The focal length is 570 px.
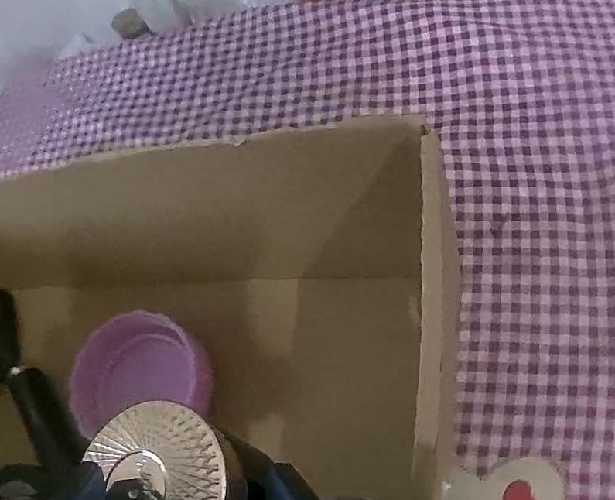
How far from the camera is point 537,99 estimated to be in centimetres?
27.7

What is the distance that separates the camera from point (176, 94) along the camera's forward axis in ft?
1.19

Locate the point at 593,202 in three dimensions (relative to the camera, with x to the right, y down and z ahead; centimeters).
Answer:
(13.6, -2.6, 25.0)

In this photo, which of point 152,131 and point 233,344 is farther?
point 152,131

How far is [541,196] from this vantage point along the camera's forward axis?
0.855 ft

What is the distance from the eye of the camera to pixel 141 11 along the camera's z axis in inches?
34.46

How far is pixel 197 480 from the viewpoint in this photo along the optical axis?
12.4 cm

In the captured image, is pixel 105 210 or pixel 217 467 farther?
pixel 105 210

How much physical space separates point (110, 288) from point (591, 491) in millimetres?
262

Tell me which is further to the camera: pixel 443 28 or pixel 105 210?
pixel 443 28

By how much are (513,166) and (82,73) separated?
31.3cm

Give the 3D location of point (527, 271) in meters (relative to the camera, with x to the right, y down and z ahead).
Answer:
(0.100, 0.007, 0.249)

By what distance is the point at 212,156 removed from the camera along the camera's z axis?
193 millimetres

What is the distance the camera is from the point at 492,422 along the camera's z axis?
8.98 inches

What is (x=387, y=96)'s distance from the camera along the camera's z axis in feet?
1.01

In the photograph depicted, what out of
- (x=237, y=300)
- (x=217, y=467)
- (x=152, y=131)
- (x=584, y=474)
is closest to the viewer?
(x=217, y=467)

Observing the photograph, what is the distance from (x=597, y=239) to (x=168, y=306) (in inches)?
8.44

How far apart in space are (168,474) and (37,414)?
0.18 m

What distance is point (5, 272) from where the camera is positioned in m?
0.30

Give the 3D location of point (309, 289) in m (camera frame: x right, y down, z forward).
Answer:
(0.001, 0.019, 0.273)

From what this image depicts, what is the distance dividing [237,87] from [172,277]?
0.13 metres

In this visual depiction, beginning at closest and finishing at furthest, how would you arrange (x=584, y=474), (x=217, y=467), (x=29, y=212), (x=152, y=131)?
(x=217, y=467), (x=584, y=474), (x=29, y=212), (x=152, y=131)

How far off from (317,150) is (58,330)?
20.5cm
